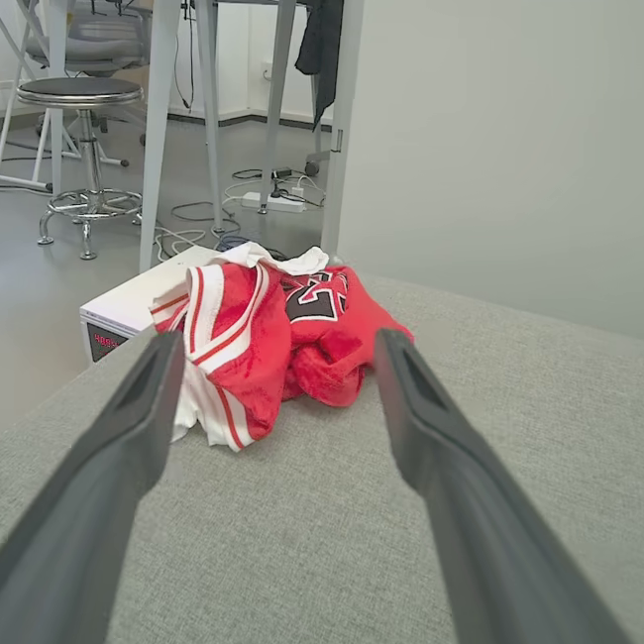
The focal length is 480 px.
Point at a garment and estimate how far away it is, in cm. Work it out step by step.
Location: (271, 345)
Endpoints: (235, 246), (297, 397)
Size in pixels = √((297 − 235)² + (397 − 246)²) = 163 px
Real size ≈ 11.4 cm
Depth = focal length × real size / size in pixels = 480 × 11.4 / 163 = 33.6 cm
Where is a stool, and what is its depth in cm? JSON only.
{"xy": [81, 87], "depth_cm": 127.0}
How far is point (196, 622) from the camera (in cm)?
22.1
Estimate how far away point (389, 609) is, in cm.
22.3
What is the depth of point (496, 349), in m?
0.401
